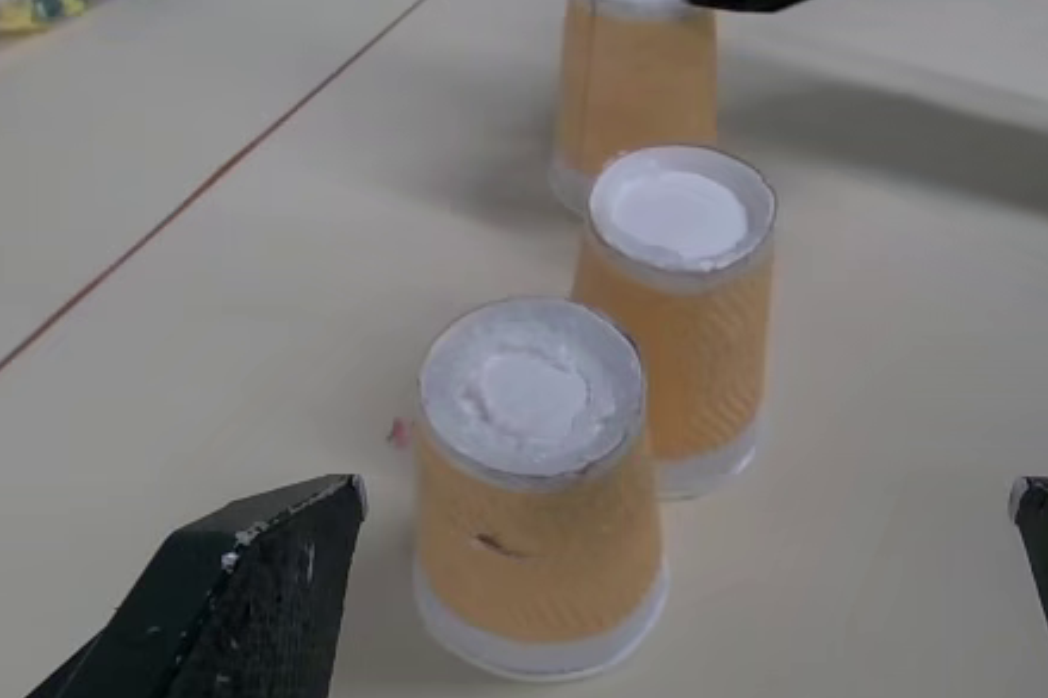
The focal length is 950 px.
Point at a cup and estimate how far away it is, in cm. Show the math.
Position in the image: (541, 561)
Edges: (420, 489), (651, 489)
Apparent size = 651 − 420 = 231 px
Real size ≈ 5.2 cm
Depth = focal length × real size / apparent size = 950 × 5.2 / 231 = 21.4 cm
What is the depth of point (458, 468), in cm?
19.4
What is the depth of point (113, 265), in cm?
32.9
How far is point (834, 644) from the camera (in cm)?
25.6
